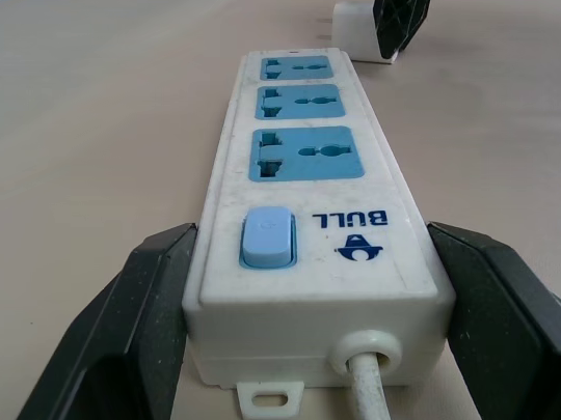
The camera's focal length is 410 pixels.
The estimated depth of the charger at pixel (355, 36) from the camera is 277 mm.
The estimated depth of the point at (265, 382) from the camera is 99 mm.
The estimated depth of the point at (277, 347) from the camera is 93 mm.
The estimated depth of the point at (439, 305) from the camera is 83 mm.
